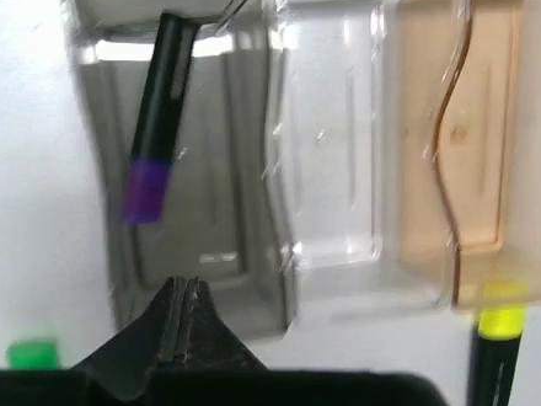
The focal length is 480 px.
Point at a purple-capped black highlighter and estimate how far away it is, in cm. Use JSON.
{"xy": [156, 121], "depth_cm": 24.2}
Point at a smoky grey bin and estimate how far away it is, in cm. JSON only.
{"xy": [232, 182], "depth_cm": 27.4}
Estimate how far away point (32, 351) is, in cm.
27.8
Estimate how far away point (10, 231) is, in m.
0.268
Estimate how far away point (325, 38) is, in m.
0.259
